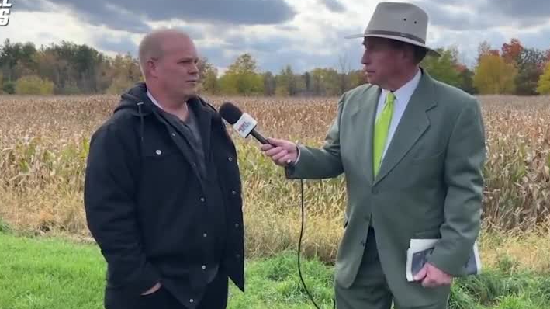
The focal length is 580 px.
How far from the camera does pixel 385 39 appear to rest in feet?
7.97

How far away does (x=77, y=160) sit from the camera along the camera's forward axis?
8611mm

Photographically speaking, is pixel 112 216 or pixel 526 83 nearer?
pixel 112 216

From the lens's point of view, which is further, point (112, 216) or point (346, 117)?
point (346, 117)

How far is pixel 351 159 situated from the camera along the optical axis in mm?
2613

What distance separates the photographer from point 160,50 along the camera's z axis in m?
2.37

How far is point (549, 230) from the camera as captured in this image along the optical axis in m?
6.60

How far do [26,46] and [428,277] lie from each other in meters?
60.9

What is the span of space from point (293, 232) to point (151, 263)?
12.1ft

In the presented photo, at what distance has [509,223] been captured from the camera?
705 cm

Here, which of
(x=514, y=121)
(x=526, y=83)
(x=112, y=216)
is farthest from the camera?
(x=526, y=83)

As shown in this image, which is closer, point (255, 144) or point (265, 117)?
point (255, 144)

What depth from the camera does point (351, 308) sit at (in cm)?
268

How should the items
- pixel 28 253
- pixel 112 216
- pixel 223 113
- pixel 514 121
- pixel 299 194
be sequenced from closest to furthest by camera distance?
pixel 112 216 < pixel 223 113 < pixel 28 253 < pixel 299 194 < pixel 514 121

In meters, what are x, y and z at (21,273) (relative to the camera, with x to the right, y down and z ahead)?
(-2.23, 1.05, 5.11)

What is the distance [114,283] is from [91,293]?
97.4 inches

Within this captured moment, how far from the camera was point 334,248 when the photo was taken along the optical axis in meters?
5.78

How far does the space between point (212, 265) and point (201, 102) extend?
0.73 metres

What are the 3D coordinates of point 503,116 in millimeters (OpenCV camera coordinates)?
(6093, -1022, 15583)

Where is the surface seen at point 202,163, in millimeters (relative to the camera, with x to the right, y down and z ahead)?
(-314, 38, 2510)

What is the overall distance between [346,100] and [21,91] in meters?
50.1

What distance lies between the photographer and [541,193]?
713 centimetres

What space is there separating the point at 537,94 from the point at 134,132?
6081cm
